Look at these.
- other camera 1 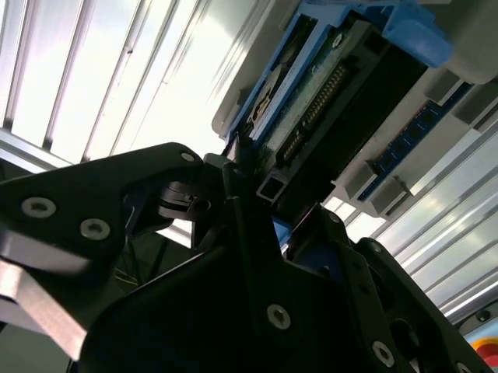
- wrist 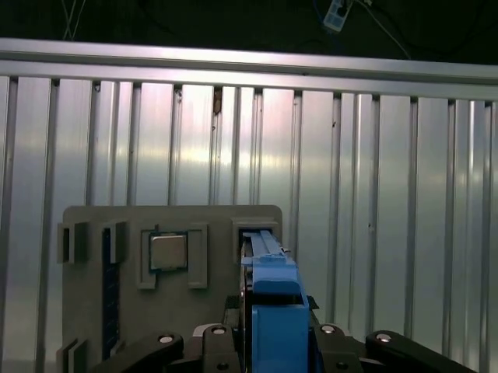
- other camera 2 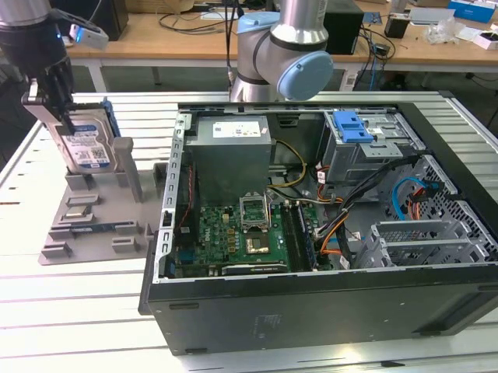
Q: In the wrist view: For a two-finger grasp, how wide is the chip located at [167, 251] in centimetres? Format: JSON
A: {"answer_cm": 3.2}
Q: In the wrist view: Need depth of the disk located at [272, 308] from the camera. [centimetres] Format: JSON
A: {"answer_cm": 11.6}
